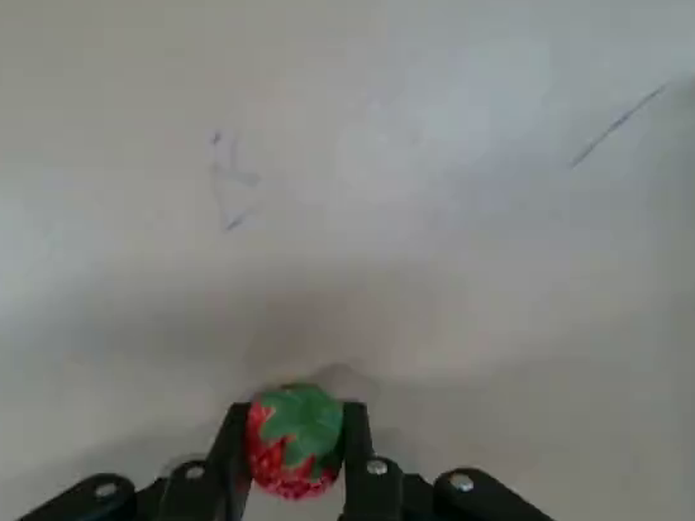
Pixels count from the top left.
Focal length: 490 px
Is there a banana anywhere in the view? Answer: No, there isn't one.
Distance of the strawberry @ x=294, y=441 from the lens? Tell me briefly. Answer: Approximately 12.7 centimeters.
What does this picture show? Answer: It shows a strawberry between the black fingers of a gripper, over a pale, mostly bare surface.
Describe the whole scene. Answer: A black two-fingered gripper reaches in from the bottom of the view and has a red strawberry with a green leafy top between its fingers. Behind it is a plain, pale surface with soft shadows and a few faint dark pen-like marks.
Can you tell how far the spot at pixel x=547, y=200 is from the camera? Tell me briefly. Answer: 16.5 centimeters from the camera.
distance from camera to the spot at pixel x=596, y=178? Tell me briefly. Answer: The spot at pixel x=596, y=178 sits about 16.5 centimeters away.
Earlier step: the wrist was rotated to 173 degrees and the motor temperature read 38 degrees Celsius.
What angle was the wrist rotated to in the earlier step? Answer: The wrist was rotated to 173 degrees.
